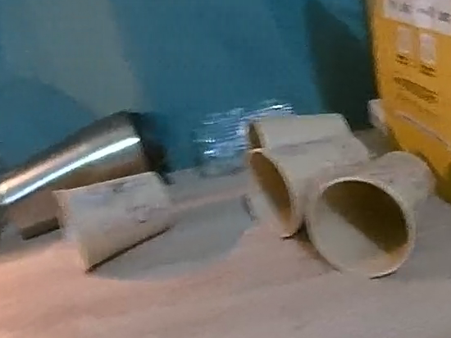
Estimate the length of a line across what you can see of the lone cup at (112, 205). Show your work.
True size ~ 5.9 cm
Edge pixels: (101, 183), (134, 246)
Apparent size = sqrt((134 - 101)**2 + (246 - 183)**2) = 71 px
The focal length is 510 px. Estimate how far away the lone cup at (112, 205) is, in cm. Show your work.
Distance = focal length * true size / apparent size = 510 * 5.9 / 71 = 42.4 cm
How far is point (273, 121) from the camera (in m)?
0.441
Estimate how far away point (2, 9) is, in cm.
43.3
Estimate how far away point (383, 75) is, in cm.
43.3
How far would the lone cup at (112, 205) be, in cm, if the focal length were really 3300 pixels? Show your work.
Distance = focal length * true size / apparent size = 3300 * 5.9 / 71 = 274.2 cm
